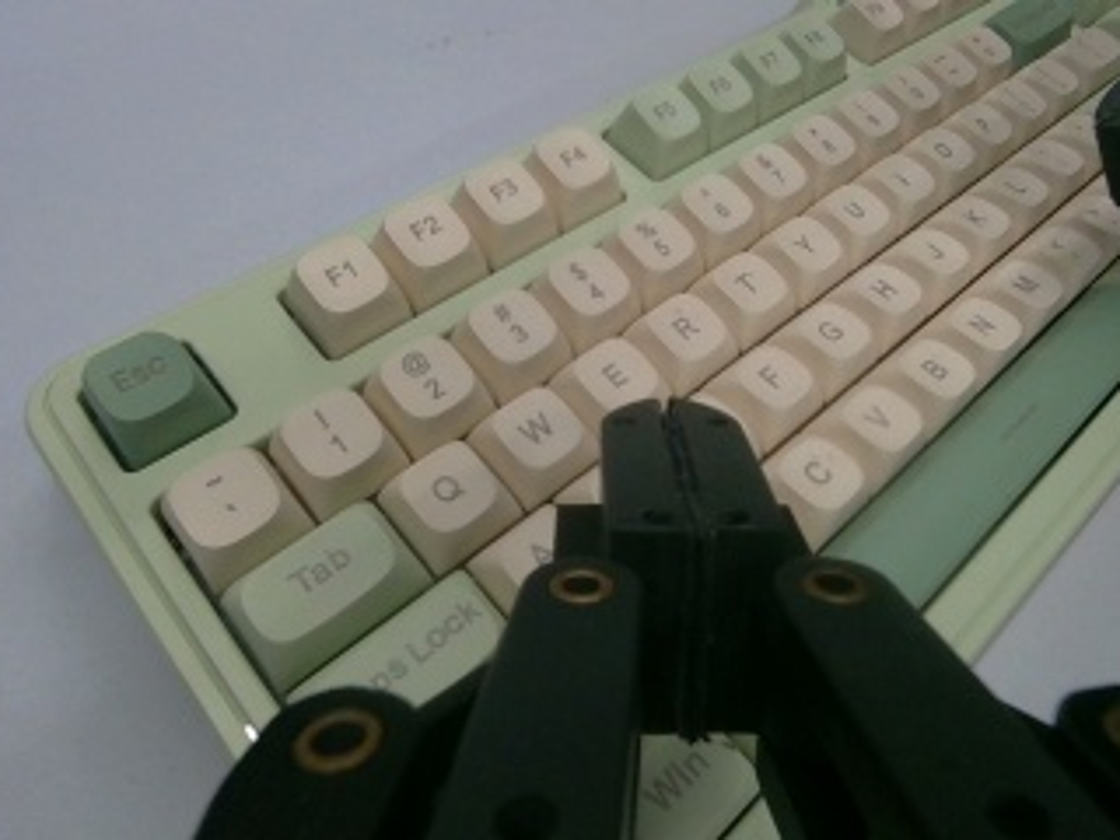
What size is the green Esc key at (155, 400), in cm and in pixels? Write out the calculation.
Actual size ≈ 1.9 cm
Edges: (122, 343), (180, 443)
Size in pixels = sqrt((180 - 122)^2 + (443 - 343)^2) = 116 px
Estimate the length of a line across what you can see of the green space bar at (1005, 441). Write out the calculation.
Actual size ≈ 1.7 cm
Edges: (967, 408), (1038, 470)
Size in pixels = sqrt((1038 - 967)^2 + (470 - 408)^2) = 94 px
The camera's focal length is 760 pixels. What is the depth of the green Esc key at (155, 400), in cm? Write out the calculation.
Depth = focal length * actual size / size in pixels = 760 * 1.9 / 116 = 12.4 cm
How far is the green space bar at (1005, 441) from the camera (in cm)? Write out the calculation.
Depth = focal length * actual size / size in pixels = 760 * 1.7 / 94 = 13.7 cm
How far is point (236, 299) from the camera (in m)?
0.145
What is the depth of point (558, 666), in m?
0.060
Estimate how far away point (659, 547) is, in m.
0.076
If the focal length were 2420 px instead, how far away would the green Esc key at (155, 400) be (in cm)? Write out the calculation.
Depth = focal length * actual size / size in pixels = 2420 * 1.9 / 116 = 39.6 cm
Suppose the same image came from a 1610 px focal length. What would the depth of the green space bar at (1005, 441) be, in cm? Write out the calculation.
Depth = focal length * actual size / size in pixels = 1610 * 1.7 / 94 = 29.1 cm
